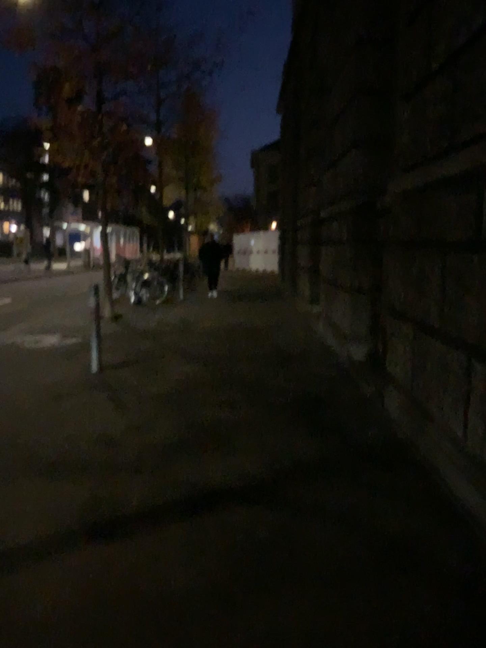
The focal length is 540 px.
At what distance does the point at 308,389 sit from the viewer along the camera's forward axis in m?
4.84

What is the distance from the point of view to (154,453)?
3.42 m

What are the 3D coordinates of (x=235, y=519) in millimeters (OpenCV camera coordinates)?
(-32, 975, 2619)

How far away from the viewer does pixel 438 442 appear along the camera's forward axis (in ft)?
10.2

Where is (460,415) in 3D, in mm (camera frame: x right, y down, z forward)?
(1153, 518, 2863)

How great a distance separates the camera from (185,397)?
466 cm

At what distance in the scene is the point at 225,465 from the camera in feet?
10.6

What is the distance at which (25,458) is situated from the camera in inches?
134

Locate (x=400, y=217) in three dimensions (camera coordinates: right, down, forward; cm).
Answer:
(113, -71, 389)

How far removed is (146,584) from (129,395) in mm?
2756

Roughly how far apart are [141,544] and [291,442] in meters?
1.43

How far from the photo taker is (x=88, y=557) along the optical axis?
7.54 ft

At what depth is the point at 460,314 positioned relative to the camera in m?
2.90

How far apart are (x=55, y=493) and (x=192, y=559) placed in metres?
1.01

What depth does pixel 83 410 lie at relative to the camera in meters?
4.35
